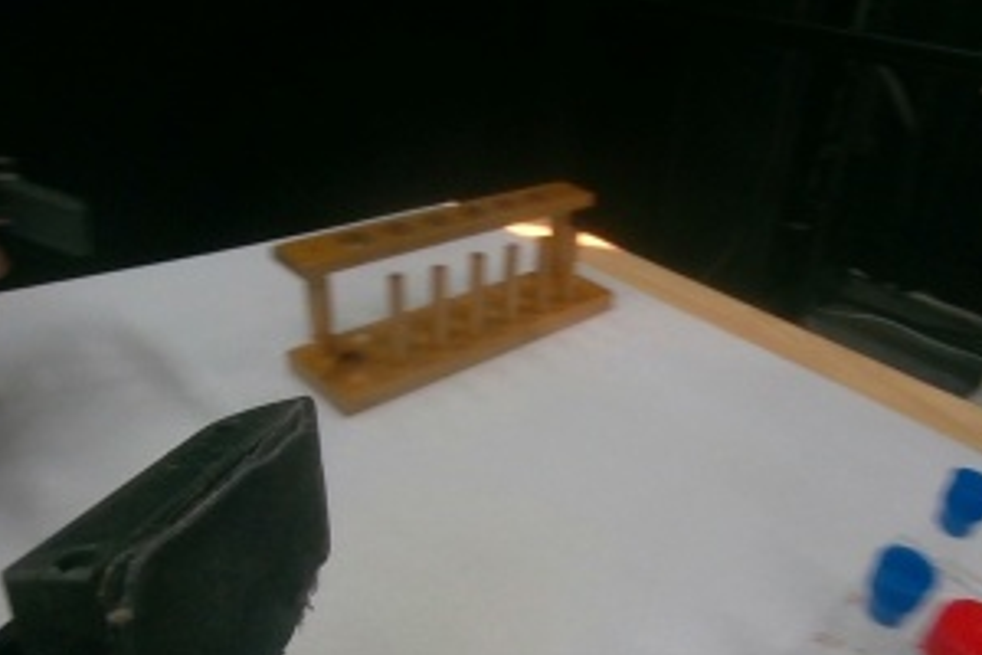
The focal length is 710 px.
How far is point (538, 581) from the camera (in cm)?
32.7
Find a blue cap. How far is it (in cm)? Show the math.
Position in the image: (905, 574)
Opposite edges: (888, 622), (912, 551)
Size in pixels = √((912 − 888)² + (622 − 551)²) = 75 px
True size ≈ 2.1 cm
Depth = focal length × true size / size in pixels = 710 × 2.1 / 75 = 19.9 cm
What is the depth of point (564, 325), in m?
0.532
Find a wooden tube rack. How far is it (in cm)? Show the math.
Position in the image: (381, 361)
Opposite edges: (425, 210), (460, 367)
Size in pixels = √((460 − 425)² + (367 − 210)²) = 161 px
True size ≈ 10.4 cm
Depth = focal length × true size / size in pixels = 710 × 10.4 / 161 = 45.9 cm
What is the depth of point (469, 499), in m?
0.368
